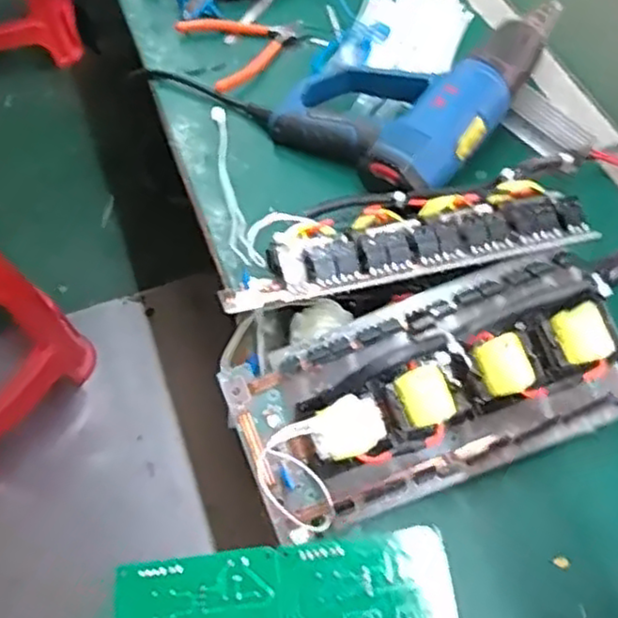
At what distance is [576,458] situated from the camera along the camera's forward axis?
0.56 m

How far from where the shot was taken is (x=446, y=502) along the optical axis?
53.9cm

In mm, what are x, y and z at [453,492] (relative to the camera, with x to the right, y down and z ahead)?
(110, 139, 543)

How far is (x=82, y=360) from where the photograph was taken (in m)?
1.38

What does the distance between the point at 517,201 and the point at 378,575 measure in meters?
0.32

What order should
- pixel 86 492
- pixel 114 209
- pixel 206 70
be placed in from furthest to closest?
pixel 114 209
pixel 86 492
pixel 206 70

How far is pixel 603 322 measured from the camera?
0.51 meters

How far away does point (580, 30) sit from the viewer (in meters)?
1.06

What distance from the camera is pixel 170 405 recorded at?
1480mm

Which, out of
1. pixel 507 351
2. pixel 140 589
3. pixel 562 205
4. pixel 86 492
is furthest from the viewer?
pixel 86 492

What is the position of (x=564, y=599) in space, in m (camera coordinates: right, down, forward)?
(0.182, 0.207, 0.512)

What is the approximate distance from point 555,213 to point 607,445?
187mm

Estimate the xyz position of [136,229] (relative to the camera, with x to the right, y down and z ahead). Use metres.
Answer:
(-0.403, -0.186, 1.647)

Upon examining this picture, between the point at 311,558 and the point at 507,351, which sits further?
the point at 507,351

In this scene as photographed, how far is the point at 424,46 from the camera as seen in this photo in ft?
2.66

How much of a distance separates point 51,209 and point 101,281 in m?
0.24

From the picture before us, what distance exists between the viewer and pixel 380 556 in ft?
1.36

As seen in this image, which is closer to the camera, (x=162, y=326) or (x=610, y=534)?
(x=610, y=534)

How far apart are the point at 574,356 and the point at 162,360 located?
1112mm

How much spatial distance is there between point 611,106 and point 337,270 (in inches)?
29.57

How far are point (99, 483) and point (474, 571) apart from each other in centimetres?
107.5

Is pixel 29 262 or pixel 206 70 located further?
pixel 29 262

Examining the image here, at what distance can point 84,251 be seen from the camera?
5.226ft
